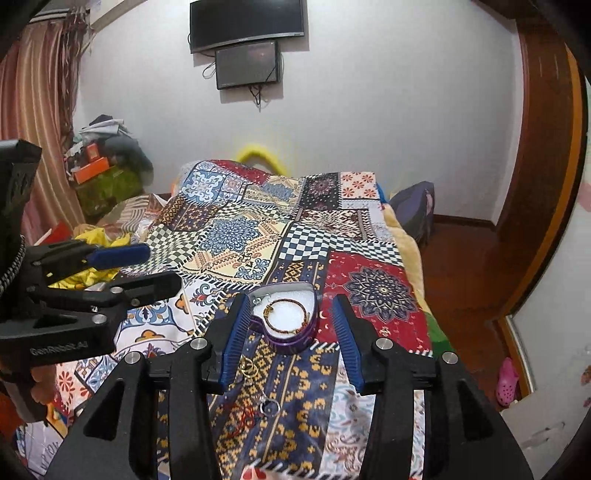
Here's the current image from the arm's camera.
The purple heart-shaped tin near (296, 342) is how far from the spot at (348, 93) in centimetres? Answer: 142
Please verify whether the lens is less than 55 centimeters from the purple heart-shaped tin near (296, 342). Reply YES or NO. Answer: YES
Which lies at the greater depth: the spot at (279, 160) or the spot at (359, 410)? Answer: spot at (279, 160)
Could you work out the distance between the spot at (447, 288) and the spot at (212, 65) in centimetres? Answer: 199
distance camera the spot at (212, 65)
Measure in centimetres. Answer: 109
